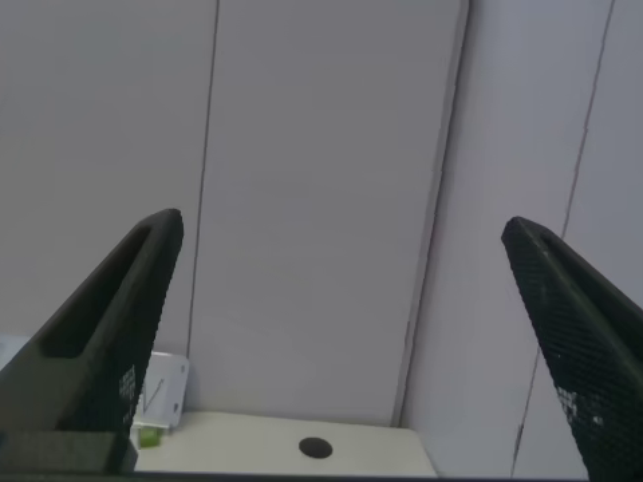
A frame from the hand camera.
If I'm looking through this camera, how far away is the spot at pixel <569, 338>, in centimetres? 9.5 cm.
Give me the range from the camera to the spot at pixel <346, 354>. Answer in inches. 32.4 in.
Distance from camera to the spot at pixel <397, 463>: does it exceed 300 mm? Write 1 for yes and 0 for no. 1
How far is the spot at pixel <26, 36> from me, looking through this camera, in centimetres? 68.4 cm.
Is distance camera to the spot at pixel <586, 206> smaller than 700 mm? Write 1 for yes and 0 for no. 1
